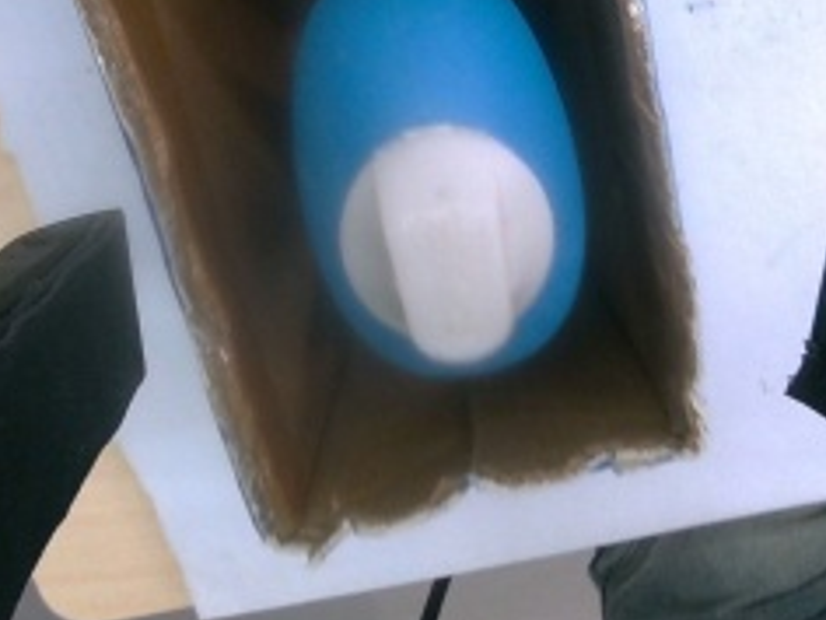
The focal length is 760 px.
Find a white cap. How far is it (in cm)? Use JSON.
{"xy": [449, 222], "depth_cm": 10.8}
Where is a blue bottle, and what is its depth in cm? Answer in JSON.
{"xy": [435, 145], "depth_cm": 11.4}
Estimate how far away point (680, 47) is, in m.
0.291
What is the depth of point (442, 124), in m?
0.118
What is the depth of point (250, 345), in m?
0.172
